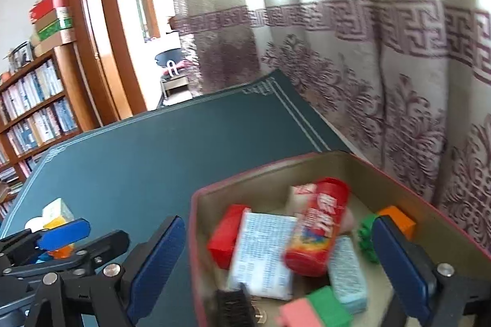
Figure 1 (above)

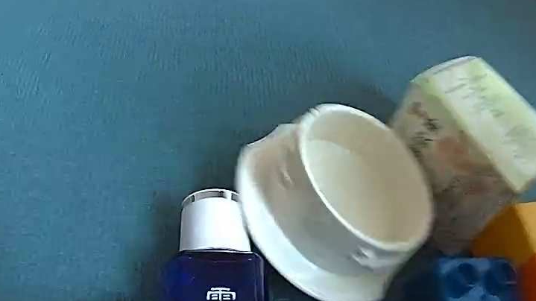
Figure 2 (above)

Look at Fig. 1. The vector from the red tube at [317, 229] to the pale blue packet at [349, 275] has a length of 4.4 cm.
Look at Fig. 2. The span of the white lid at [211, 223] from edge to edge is 1.7 cm.
